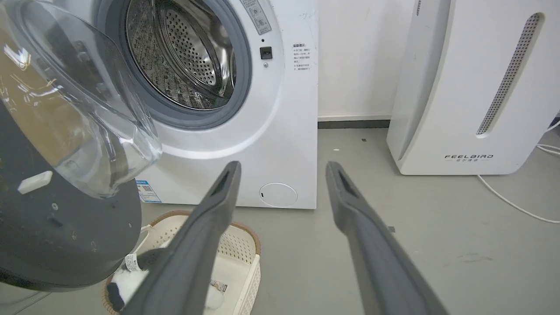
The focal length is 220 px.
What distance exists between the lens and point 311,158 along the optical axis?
53.2cm

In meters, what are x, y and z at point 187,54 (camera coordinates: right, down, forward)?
(-0.335, -0.375, 0.795)

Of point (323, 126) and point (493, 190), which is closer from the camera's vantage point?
point (493, 190)

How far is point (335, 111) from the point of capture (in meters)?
0.986

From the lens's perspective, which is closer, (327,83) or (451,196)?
(451,196)

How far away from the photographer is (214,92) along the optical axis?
0.875 meters

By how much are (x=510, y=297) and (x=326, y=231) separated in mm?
433

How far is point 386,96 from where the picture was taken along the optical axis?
0.910 meters

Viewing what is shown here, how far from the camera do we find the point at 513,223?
571 mm

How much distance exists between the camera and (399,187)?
28.70 inches

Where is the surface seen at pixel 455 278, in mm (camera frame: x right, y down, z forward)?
(421, 293, 490)

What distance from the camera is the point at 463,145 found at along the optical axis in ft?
2.070

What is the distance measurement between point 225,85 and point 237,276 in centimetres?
67.5

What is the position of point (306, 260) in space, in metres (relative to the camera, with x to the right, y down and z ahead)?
(0.076, 0.282, 0.571)

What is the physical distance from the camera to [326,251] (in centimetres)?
58.5

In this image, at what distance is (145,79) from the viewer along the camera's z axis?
22.39 inches

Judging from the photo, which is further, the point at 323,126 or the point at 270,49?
the point at 323,126

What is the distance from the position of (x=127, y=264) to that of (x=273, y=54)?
1.568ft

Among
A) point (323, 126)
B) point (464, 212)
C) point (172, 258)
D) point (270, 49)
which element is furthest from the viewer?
point (323, 126)

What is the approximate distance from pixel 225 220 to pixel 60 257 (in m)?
0.205

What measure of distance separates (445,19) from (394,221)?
1.739 feet

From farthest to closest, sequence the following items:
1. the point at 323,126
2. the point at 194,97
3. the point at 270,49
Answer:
the point at 323,126 > the point at 194,97 > the point at 270,49

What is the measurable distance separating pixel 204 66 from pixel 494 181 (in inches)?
43.11
